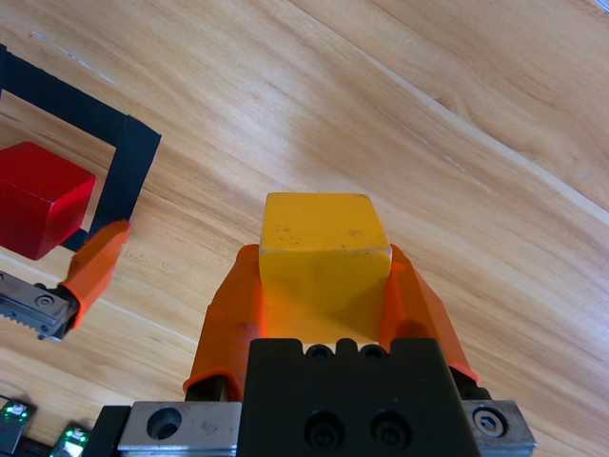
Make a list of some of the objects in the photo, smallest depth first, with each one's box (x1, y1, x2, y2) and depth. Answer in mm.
- red cube: [0, 142, 95, 260]; 178 mm
- black tape: [0, 45, 161, 251]; 202 mm

